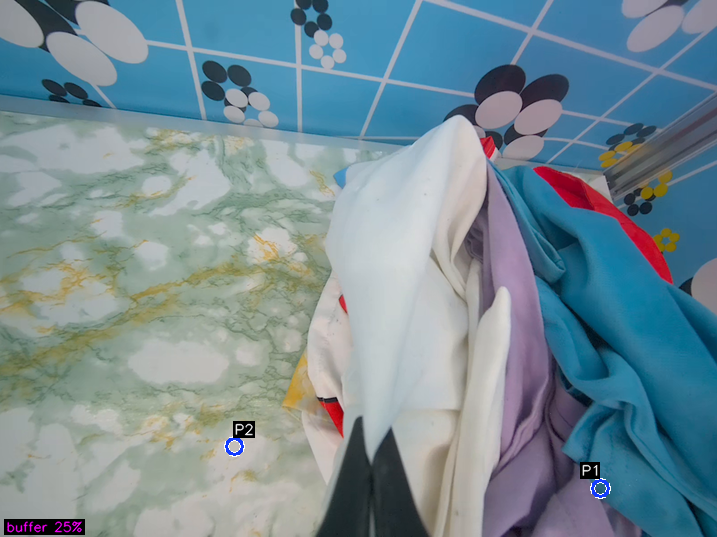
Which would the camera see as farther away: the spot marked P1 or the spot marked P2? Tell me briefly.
The spot marked P2 lies farther out.
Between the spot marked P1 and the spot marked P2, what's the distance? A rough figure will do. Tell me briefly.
Approximately 0.27 metres.
